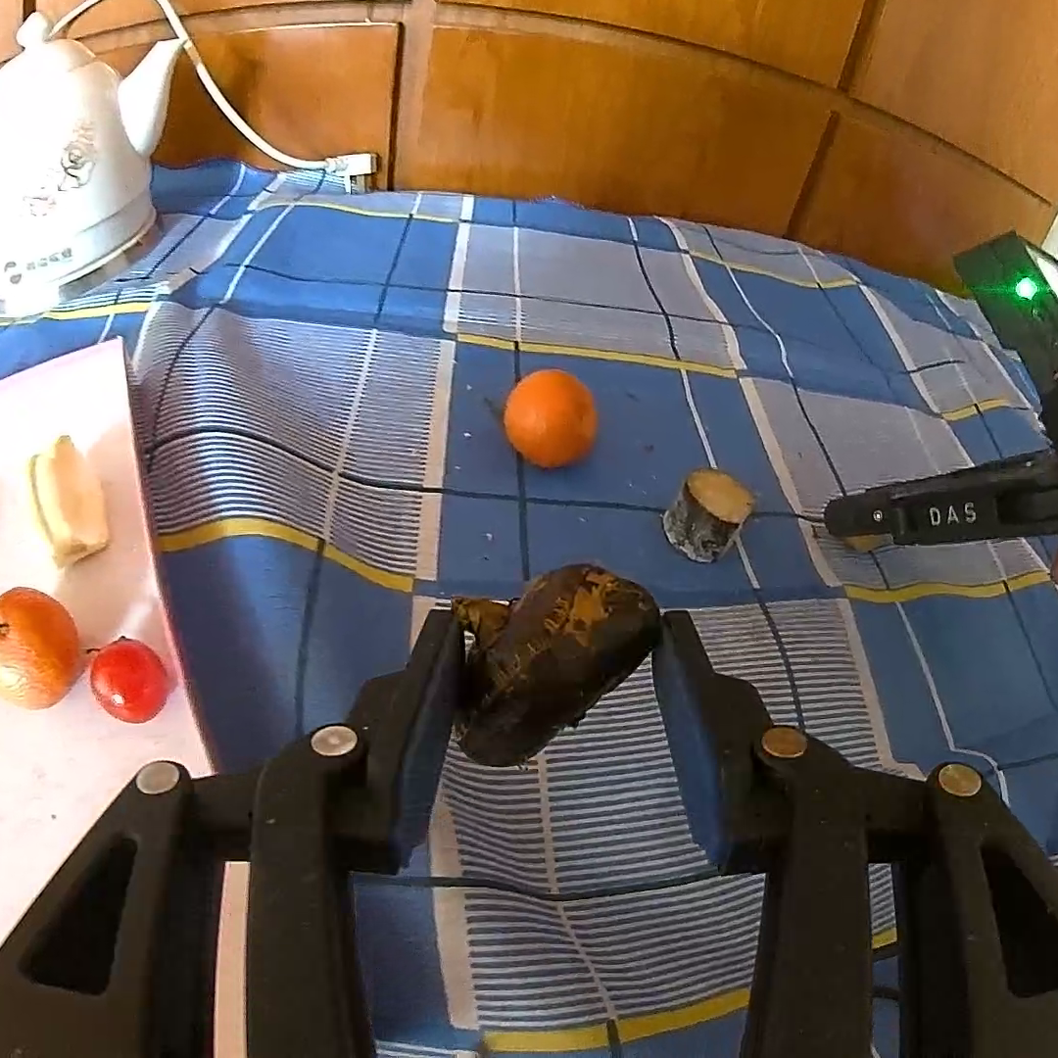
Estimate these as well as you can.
Q1. What would you say the width of the cut banana stub is? Reply in plain English.
A1. Something like 2.9 cm.

Q2. Give me the width of the mandarin, please. Reply in plain English.
A2. I'd put it at 4.1 cm.

Q3. Any idea how far the small red fruit at pixel (x=130, y=679) is from the cut banana stub at pixel (x=708, y=515)? Reply in plain English.
A3. About 21.4 cm.

Q4. Which is nearer to us in this shot, the cut banana stub or the blue checked tablecloth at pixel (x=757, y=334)? Reply in plain English.
A4. It's the cut banana stub.

